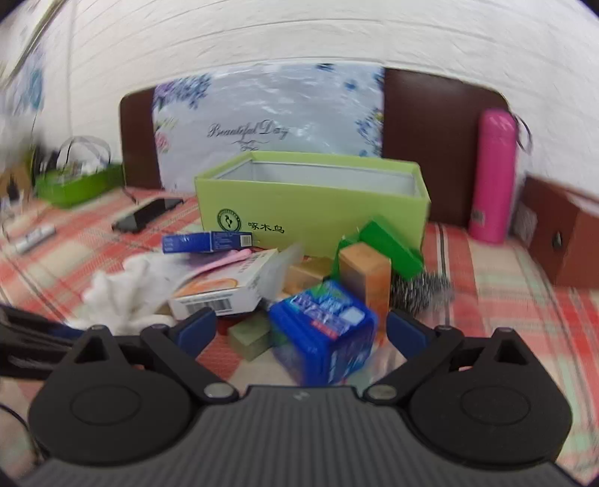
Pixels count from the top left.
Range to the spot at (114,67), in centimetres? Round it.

52cm

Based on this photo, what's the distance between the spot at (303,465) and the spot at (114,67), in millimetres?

876mm

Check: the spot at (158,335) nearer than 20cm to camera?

Yep

